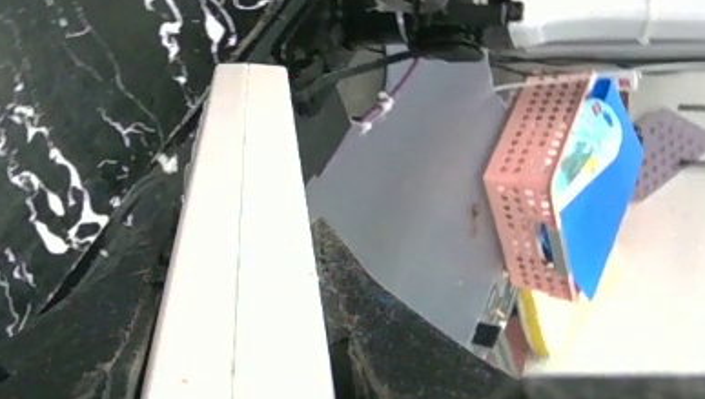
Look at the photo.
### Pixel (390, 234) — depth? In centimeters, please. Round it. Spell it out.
Seventy-four centimetres

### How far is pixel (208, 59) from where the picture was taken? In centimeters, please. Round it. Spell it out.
Fifty centimetres

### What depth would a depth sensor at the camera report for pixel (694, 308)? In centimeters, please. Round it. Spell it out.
Two hundred sixty centimetres

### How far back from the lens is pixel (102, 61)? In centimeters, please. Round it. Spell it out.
Forty-two centimetres

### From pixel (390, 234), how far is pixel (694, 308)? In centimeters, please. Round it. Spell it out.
Two hundred fourteen centimetres

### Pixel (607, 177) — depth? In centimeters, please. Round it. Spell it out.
Ninety-nine centimetres

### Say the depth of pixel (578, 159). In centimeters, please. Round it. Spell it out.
Ninety-three centimetres

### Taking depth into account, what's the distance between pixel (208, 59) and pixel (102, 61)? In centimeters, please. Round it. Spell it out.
Nine centimetres

